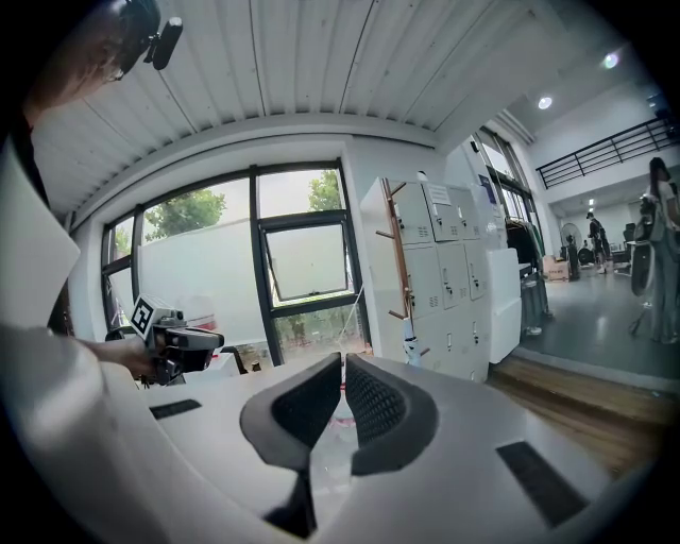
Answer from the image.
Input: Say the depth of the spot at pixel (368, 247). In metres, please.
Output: 1.29 m
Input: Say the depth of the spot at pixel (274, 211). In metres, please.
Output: 1.53 m
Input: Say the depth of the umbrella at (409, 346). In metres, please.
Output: 0.66 m
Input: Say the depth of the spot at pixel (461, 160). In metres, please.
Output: 1.76 m
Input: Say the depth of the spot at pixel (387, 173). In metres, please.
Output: 1.45 m
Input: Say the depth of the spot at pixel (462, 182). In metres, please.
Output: 1.71 m
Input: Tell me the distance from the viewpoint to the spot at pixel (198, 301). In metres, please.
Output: 0.86 m
